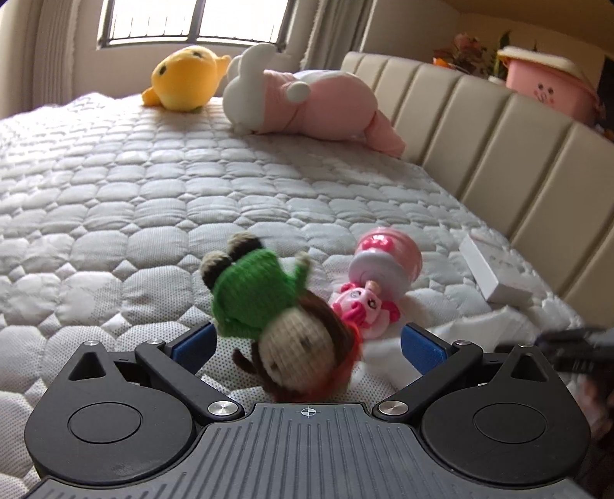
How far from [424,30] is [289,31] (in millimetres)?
969

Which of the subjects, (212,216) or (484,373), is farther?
(212,216)

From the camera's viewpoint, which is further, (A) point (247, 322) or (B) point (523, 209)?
(B) point (523, 209)

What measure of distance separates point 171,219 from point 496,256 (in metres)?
0.459

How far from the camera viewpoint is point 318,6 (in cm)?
143.8

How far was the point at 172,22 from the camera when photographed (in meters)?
1.326

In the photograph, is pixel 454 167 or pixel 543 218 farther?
pixel 454 167

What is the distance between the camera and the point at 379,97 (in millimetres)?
937

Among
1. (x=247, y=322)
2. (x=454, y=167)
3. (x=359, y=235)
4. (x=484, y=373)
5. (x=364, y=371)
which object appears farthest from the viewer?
(x=454, y=167)

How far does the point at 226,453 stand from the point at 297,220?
0.349 meters

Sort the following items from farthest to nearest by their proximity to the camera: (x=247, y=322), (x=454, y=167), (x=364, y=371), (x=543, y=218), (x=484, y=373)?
(x=454, y=167)
(x=543, y=218)
(x=364, y=371)
(x=247, y=322)
(x=484, y=373)

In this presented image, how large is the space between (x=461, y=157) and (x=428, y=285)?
49.8 centimetres

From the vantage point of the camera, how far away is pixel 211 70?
68.4cm

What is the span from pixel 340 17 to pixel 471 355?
2125mm

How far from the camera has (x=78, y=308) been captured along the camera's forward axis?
19.4cm

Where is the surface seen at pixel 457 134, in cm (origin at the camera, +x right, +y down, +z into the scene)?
(40.2, -30.9, 65.6)

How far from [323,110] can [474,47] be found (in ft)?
2.681

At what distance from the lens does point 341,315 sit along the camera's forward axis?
9.49 inches

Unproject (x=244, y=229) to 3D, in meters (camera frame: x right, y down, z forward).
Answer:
(-0.074, -0.024, 0.340)

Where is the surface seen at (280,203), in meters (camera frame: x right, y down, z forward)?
(-0.038, -0.065, 0.410)

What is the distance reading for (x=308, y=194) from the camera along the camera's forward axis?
0.457 meters

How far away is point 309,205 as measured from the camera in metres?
0.428

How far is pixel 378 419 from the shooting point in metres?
0.057
